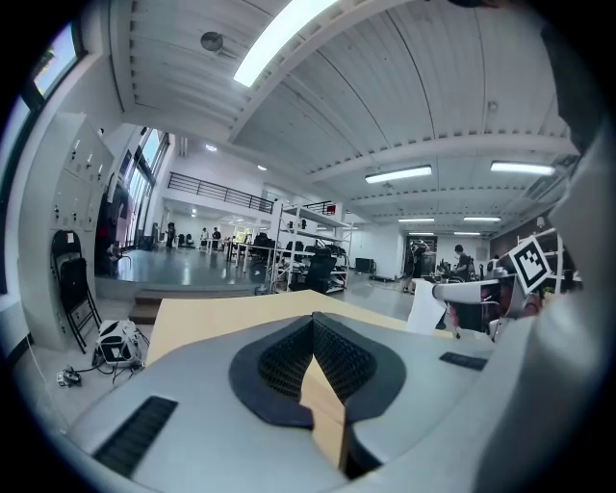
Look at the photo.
Pixel (310, 269) and pixel (375, 303): which of them is farther from the lens?
a: pixel (310, 269)
b: pixel (375, 303)
Answer: b
Between pixel (352, 184) and pixel (412, 125), how far is it?
a: 4.00 meters
b: 2.09 meters
c: 14.66 meters
d: 7.65 meters
Answer: b
Estimate depth: pixel (372, 200).
a: 8.53 meters
b: 3.97 meters
Answer: b
Depth reading at pixel (306, 154)?
a: 4.17 meters
b: 7.08 meters
c: 1.44 meters
d: 2.45 meters
Answer: d
camera to pixel (269, 275) distance pls
a: 2.86 meters
b: 1.42 meters
Answer: a
In the actual world, pixel (306, 154) is how far from pixel (375, 303)?
a: 3.44 meters
b: 1.62 meters
Answer: a
